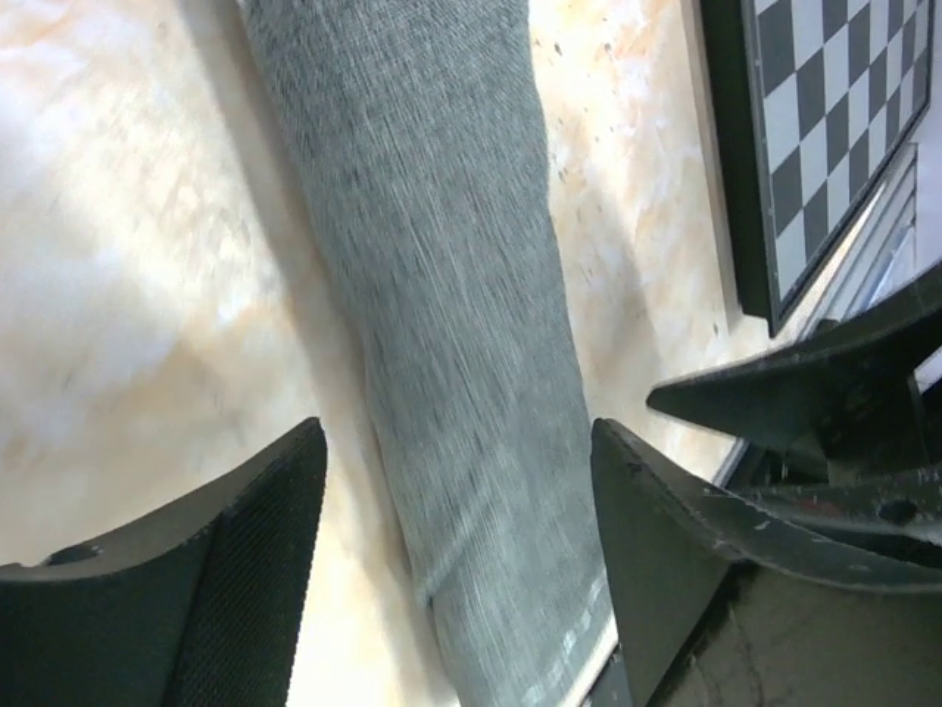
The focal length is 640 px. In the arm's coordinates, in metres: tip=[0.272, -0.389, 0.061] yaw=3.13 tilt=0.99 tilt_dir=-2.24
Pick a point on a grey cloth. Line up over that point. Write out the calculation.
Grey cloth: pixel (399, 77)
Going straight down, the gripper lands at: (400, 418)
Offset right in the image ≈ -0.010 m
Offset up in the image ≈ 0.080 m
Image right, in the arm's axes = (cos(yaw), sin(yaw)) = (cos(3.13), sin(3.13)) = (-1.000, 0.012)
Image up, in the arm's axes = (-sin(yaw), cos(yaw)) = (-0.012, -1.000)
Move = offset right × image right + offset up × image up = -0.010 × (-1.000, 0.012) + 0.080 × (-0.012, -1.000) = (0.009, -0.080) m
Goal = tip + move = (0.272, -0.389) + (0.009, -0.080) = (0.281, -0.469) m
Length of the move = √(0.009² + (-0.080)²) = 0.081 m
Lined up before moving (within 0.02 m)? 0.081 ≥ 0.02, so no
